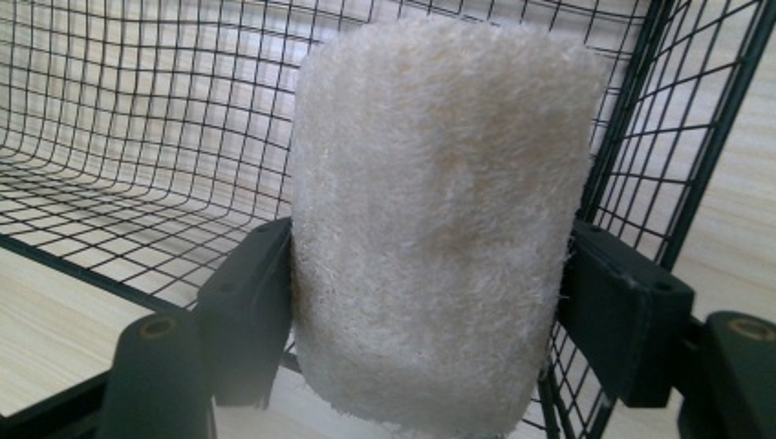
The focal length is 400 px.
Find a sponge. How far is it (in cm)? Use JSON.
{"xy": [445, 105], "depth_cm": 5.9}
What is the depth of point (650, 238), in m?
0.157
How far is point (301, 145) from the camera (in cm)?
7.3
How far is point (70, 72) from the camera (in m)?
0.230
